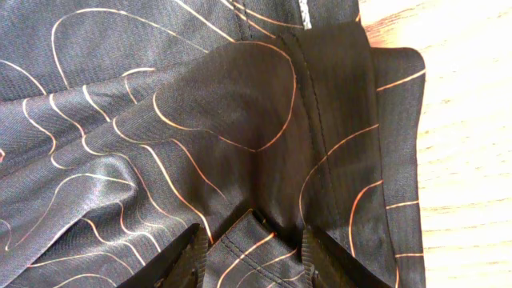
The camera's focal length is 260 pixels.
right of the claw: the dark garment at (194,144)? Format: JSON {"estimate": false}
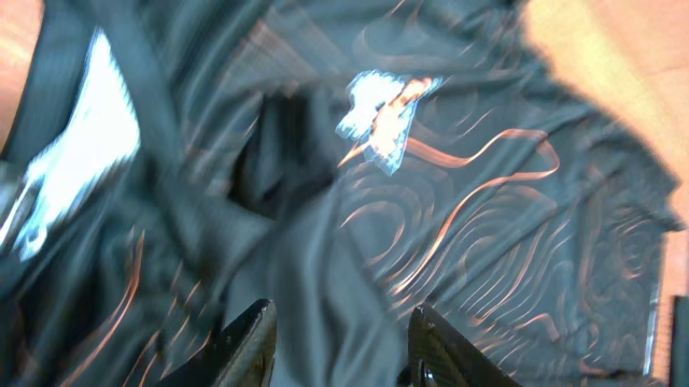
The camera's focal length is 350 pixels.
right of the claw: the dark garment at (506,231)? Format: JSON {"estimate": true}
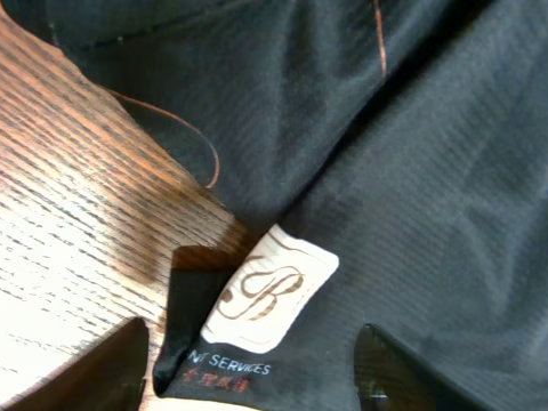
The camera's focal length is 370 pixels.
right of the claw: the dark garment at (498,249)? Format: JSON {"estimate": true}
